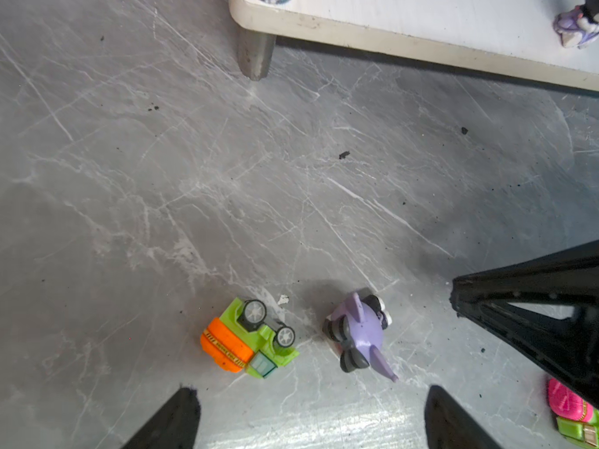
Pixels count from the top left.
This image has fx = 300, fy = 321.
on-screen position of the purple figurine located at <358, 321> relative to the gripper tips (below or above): Above
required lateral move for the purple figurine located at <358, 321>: Right
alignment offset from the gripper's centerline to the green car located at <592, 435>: Right 21.5 cm, down 14.0 cm
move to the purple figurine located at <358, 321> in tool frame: Right 2.9 cm, down 3.1 cm, forward 7.0 cm
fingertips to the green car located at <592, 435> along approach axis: 7.2 cm
